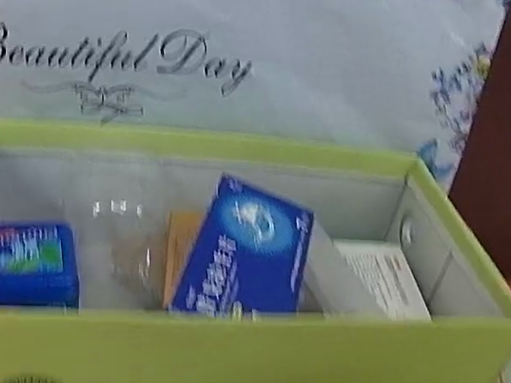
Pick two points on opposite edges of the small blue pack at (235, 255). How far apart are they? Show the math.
Actual size ≈ 5.6 cm
Edges: (195, 240), (302, 280)
Size in pixels = √((302 − 195)² + (280 − 240)²) = 114 px
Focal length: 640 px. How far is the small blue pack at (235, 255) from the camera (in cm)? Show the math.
Depth = focal length × actual size / size in pixels = 640 × 5.6 / 114 = 31.4 cm
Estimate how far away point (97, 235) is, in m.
0.394
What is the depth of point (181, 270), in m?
0.291
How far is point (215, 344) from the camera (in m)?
0.255
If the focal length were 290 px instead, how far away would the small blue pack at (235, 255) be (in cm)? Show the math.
Depth = focal length × actual size / size in pixels = 290 × 5.6 / 114 = 14.2 cm
